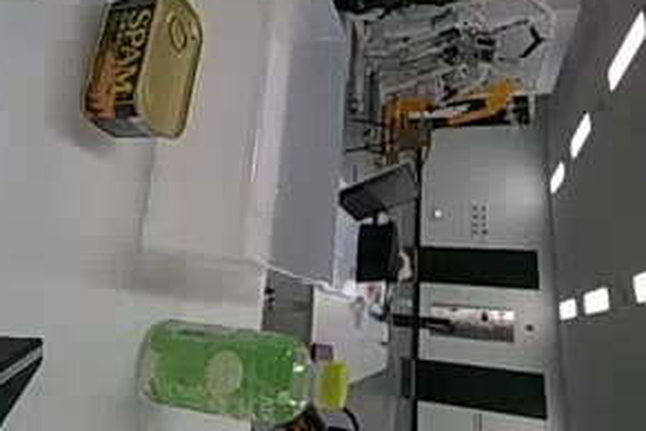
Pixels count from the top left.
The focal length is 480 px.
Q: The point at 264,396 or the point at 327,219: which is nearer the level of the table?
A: The point at 327,219.
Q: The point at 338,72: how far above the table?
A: 8cm.
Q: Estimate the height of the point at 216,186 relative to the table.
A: 6cm.
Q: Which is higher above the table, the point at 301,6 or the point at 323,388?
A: The point at 323,388.
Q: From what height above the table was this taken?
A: 23cm.
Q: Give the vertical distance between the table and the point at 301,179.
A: 4cm.
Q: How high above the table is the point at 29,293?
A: 0cm.
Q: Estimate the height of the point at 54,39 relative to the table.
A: 0cm.
